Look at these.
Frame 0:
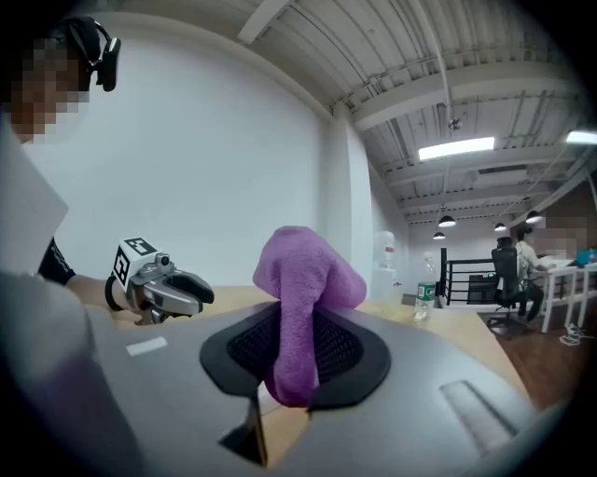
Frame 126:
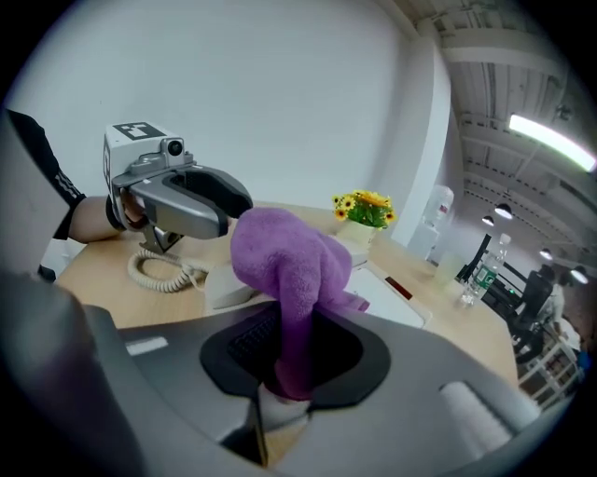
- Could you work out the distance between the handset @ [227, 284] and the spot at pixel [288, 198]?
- 655 millimetres.
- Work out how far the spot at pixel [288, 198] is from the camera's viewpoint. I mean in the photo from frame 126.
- 731 millimetres.
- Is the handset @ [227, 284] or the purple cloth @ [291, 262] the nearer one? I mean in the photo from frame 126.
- The purple cloth.
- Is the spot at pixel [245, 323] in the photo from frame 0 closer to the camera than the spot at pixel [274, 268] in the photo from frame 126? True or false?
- True.
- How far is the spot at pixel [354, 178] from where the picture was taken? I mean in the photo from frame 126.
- 859 millimetres.
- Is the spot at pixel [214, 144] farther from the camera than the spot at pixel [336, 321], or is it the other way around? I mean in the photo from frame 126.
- The spot at pixel [214, 144].
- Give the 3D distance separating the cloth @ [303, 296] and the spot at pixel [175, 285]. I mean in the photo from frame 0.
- 254 millimetres.
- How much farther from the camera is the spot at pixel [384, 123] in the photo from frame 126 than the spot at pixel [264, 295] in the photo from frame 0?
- 143 millimetres.
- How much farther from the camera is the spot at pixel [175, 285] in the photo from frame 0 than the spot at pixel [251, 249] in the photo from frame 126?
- 92 millimetres.
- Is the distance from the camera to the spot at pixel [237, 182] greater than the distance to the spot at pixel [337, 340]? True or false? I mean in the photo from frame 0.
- True.
